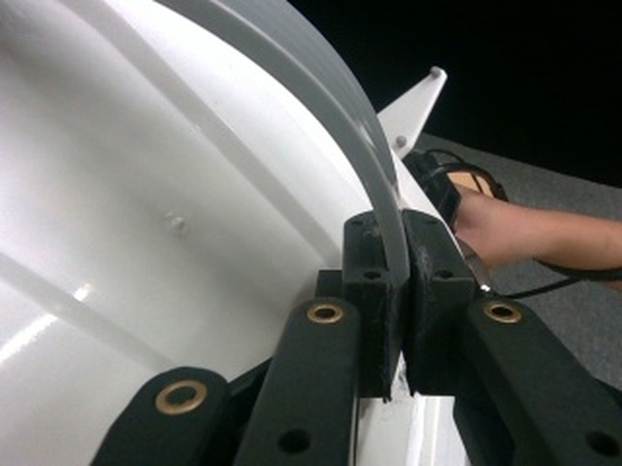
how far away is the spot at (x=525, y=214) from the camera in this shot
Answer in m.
0.338m
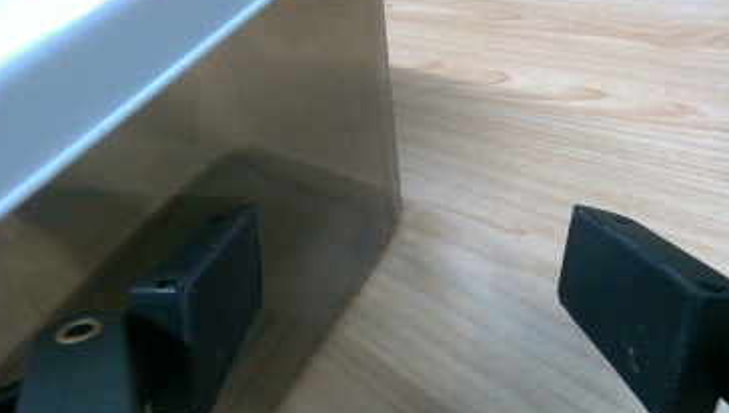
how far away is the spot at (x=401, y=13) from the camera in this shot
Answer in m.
0.312m
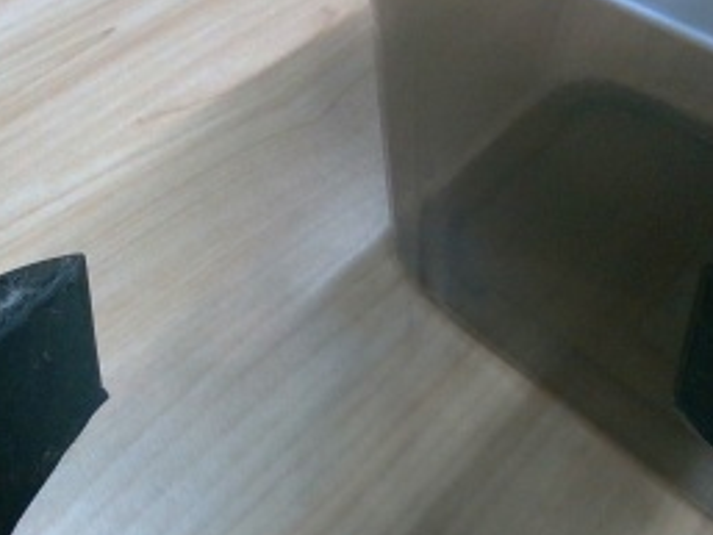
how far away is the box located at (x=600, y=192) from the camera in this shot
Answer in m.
0.099m
